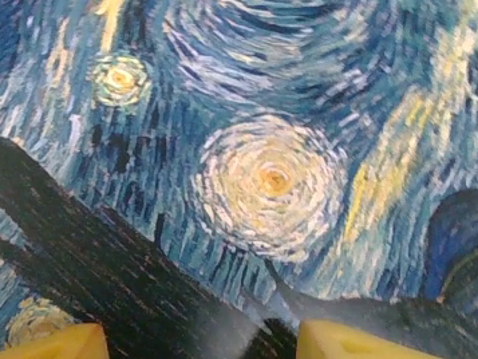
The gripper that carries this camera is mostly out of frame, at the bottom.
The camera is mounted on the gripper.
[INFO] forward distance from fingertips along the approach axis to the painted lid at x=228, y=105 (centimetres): 3.5
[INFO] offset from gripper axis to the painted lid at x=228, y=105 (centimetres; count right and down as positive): 0.6, -3.4
